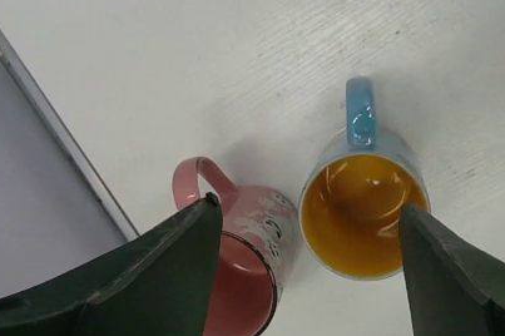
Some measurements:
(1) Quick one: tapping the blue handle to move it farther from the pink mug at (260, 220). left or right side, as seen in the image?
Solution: left
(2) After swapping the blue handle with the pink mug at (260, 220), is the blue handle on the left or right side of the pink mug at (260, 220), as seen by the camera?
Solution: left
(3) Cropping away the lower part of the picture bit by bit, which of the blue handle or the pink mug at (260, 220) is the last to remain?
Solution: the blue handle
